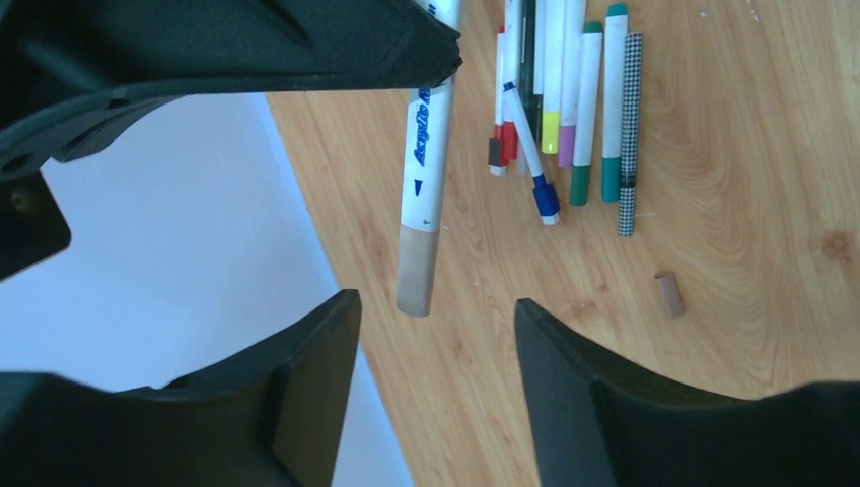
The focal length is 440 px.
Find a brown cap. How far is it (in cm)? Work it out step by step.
Pixel: (667, 283)
Endpoints: (663, 271), (677, 317)
Span in the image = sqrt((677 - 663)^2 + (317 - 271)^2) = 48 px
Real span ≈ 3.3 cm
Depth = focal length * real span / span in the image = 440 * 3.3 / 48 = 30.2 cm
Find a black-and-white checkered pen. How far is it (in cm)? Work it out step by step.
Pixel: (634, 38)
Endpoints: (626, 236), (633, 34)
Span in the image = sqrt((633 - 626)^2 + (236 - 34)^2) = 202 px
Real span ≈ 12.8 cm
Depth = focal length * real span / span in the image = 440 * 12.8 / 202 = 27.9 cm
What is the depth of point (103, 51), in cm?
9.9
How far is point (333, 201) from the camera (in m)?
0.61
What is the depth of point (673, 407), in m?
0.05
